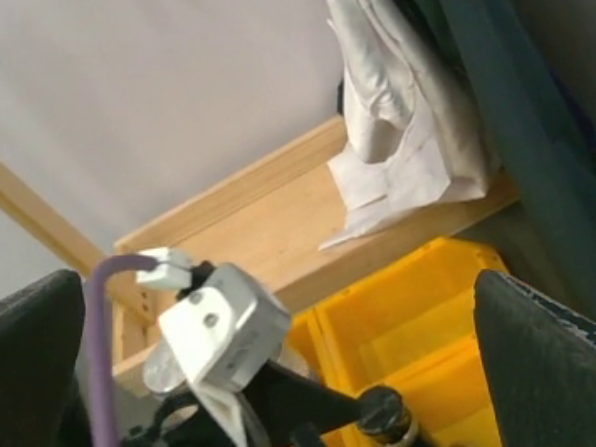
1. How far off is the spot at (123, 239) from whoever took this picture?
(A) 0.925 metres
(B) 1.794 metres
(C) 3.480 metres
A
2. Quick one: depth of the spot at (578, 98)?
(A) 1.118 metres
(B) 0.452 metres
(C) 0.711 metres
C
3. Looking at this photo, what's the depth of the spot at (78, 241)?
(A) 0.530 metres
(B) 0.762 metres
B
4. Could you figure out which of the spot at (308, 105) and the spot at (5, 316) is farther away?
(A) the spot at (308, 105)
(B) the spot at (5, 316)
A
